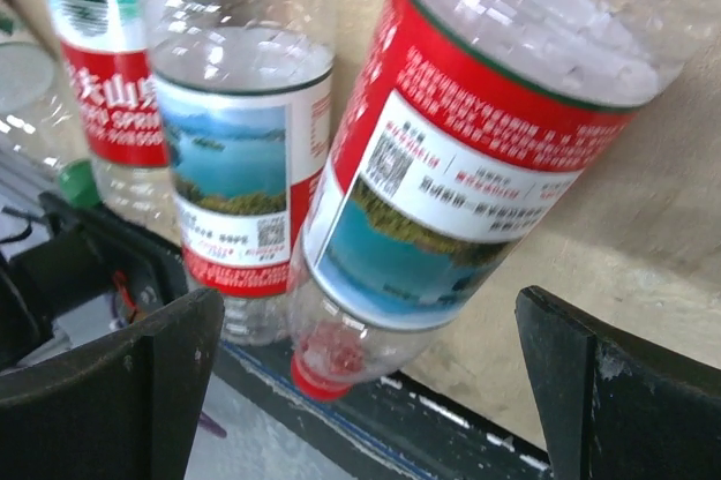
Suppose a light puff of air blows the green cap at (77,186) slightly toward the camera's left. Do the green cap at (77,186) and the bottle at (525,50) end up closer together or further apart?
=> further apart
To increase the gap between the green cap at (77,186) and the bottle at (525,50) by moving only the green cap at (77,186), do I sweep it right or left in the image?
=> left
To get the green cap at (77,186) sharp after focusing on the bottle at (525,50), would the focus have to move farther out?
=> yes
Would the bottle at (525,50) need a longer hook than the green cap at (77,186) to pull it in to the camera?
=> no
